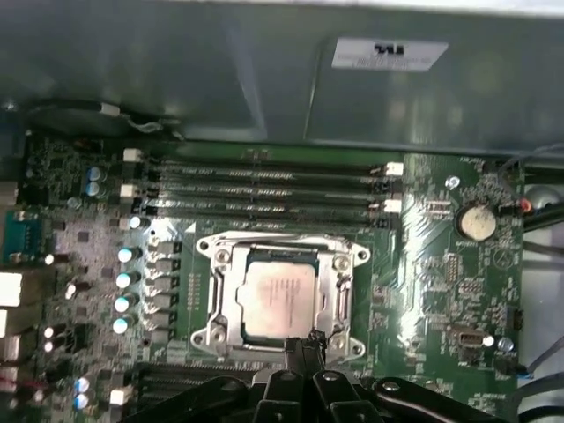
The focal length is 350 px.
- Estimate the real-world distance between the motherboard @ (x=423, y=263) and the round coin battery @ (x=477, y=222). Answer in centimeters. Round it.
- roughly 4 centimetres
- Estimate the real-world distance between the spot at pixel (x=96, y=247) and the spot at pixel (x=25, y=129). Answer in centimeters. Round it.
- roughly 7 centimetres
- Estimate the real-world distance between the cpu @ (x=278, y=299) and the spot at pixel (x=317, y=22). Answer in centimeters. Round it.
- roughly 15 centimetres
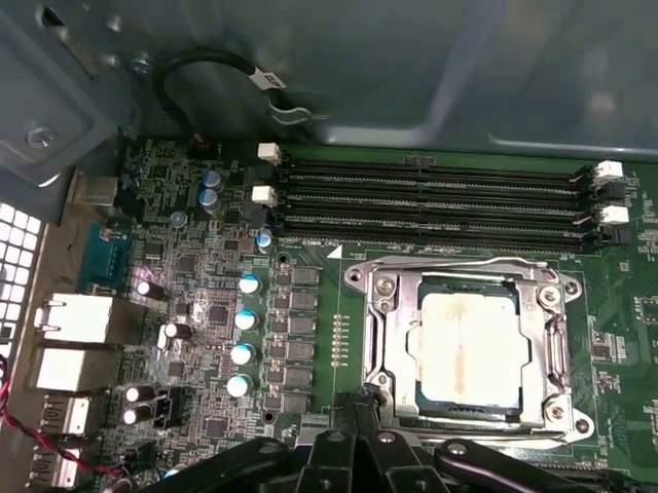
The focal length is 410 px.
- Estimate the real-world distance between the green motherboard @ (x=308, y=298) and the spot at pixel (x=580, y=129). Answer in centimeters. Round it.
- roughly 14 centimetres
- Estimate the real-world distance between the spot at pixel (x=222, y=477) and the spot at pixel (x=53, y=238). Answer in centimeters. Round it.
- roughly 12 centimetres
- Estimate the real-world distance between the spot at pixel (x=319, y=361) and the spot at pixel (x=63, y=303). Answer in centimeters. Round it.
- roughly 10 centimetres
